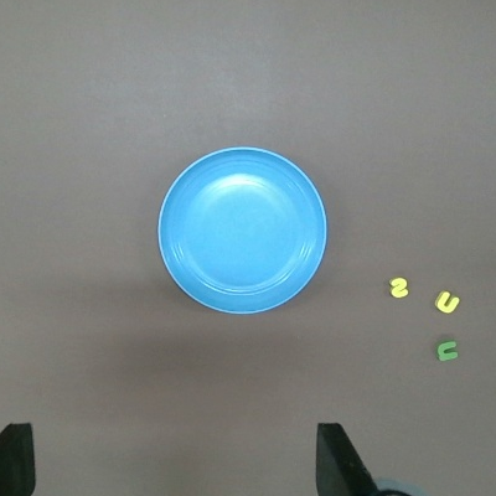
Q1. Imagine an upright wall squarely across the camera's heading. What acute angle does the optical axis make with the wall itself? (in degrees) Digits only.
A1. 10

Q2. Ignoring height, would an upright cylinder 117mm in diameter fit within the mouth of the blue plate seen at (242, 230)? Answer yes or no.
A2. yes

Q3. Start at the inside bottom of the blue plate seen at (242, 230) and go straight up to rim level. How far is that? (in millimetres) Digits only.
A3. 17

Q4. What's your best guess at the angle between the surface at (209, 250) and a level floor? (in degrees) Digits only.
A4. 1

